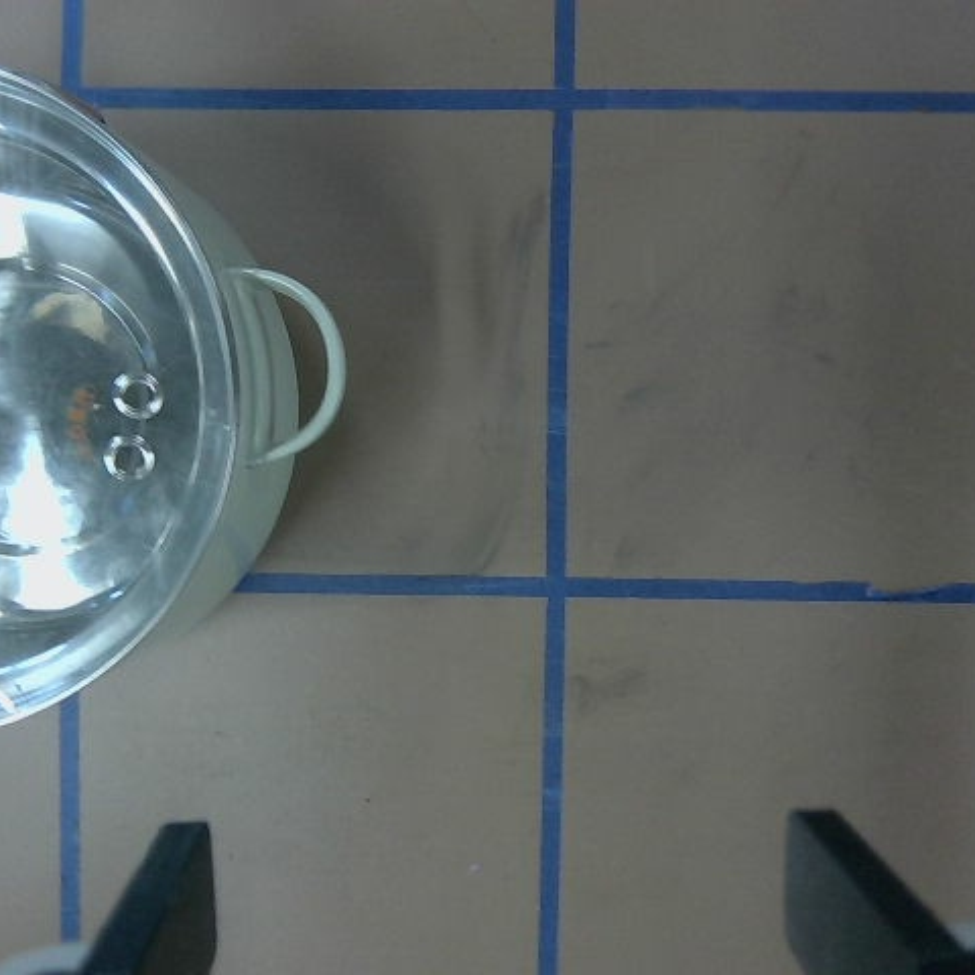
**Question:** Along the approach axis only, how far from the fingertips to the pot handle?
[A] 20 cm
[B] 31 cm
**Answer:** [A] 20 cm

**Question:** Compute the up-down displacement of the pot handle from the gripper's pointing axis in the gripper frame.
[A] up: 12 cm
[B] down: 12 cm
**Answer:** [A] up: 12 cm

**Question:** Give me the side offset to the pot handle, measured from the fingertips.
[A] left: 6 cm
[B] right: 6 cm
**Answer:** [A] left: 6 cm

